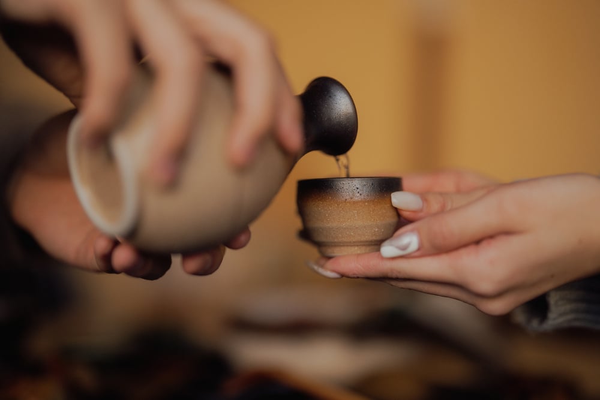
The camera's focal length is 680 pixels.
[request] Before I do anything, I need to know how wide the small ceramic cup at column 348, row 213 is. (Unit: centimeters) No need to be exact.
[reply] 5
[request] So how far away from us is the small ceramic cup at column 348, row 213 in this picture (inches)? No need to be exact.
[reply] 14
